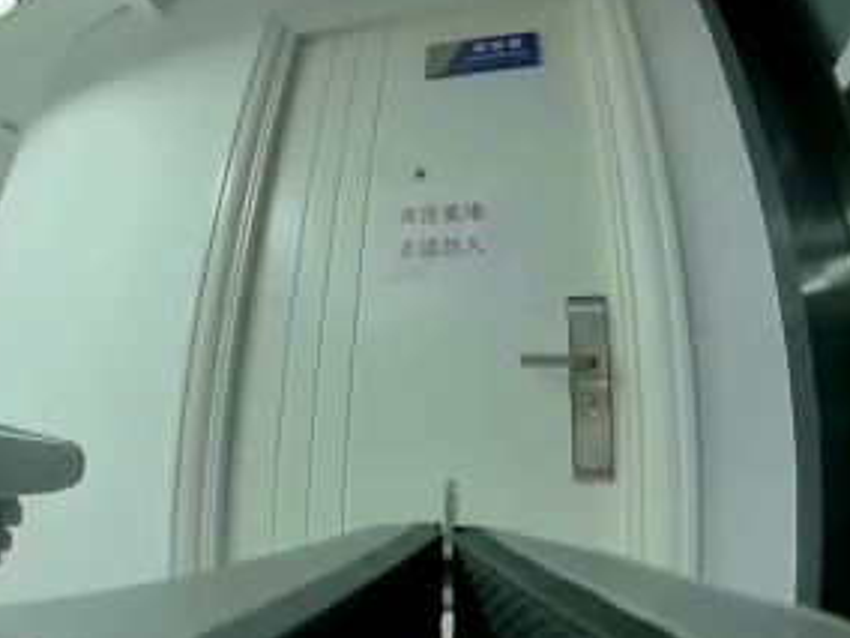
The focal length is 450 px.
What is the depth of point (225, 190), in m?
1.074
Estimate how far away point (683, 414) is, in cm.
66.6
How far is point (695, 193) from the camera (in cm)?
79.3
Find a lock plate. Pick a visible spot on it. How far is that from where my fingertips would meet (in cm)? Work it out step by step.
Where the fingertips would meet: pixel (423, 504), depth ~ 10.7 cm
Lock plate: pixel (585, 381), depth ~ 76.4 cm
Forward = object depth - fingertip depth = 76.4 - 10.7 = 65.7 cm
Right of the fingertips ~ 24.0 cm
Down from the fingertips ~ 10.5 cm
Total distance = sqrt(forward**2 + right**2 + down**2) = sqrt(65.7**2 + 24.0**2 + 10.5**2) = 70.7 cm
